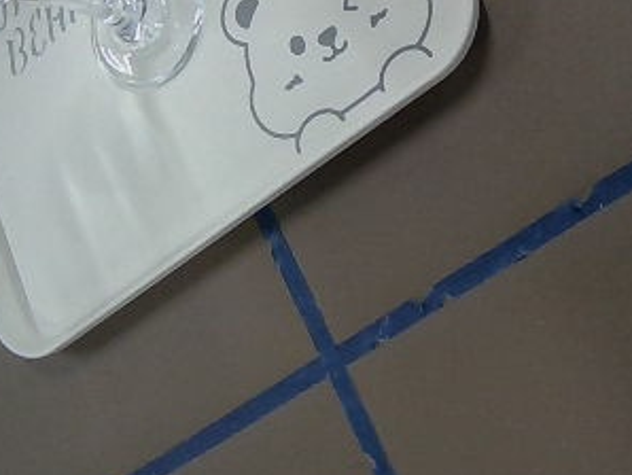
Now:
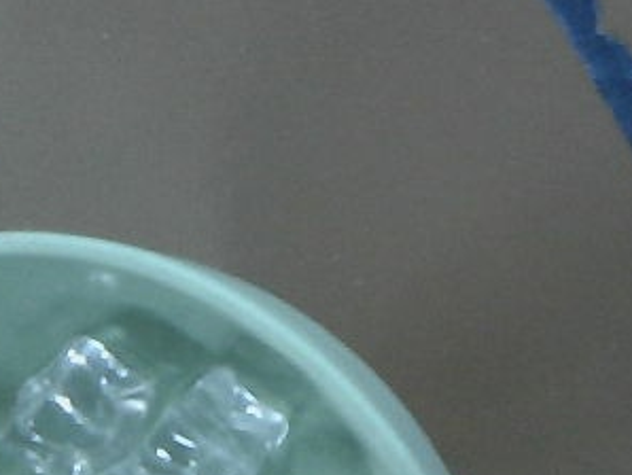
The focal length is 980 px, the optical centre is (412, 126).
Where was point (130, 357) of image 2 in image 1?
out of view
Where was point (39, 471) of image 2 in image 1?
out of view
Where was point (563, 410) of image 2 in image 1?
out of view
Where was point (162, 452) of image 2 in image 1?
out of view
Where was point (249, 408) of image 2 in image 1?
out of view
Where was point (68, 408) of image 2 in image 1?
out of view
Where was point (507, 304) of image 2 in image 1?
out of view
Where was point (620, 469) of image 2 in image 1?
out of view
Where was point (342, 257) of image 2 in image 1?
out of view
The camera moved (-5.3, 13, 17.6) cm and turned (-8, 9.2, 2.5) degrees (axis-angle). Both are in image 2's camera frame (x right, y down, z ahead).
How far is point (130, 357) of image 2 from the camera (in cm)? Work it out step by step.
Same point in image 1: out of view, so can't triangulate
Depth by eye ≈ 19.4 cm
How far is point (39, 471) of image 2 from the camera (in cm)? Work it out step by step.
Same point in image 1: out of view, so can't triangulate
Depth by eye ≈ 19.7 cm
